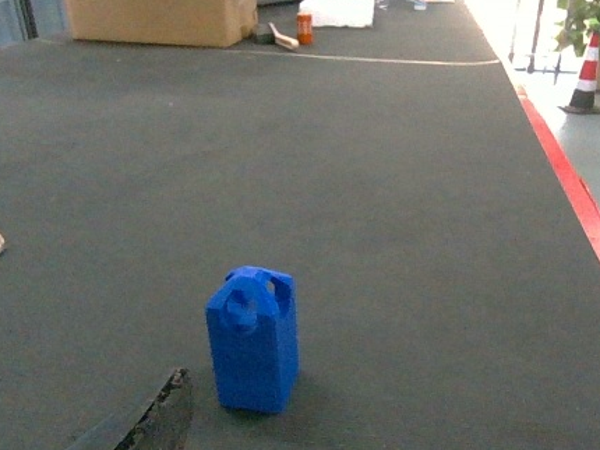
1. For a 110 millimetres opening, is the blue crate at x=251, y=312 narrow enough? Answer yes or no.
yes
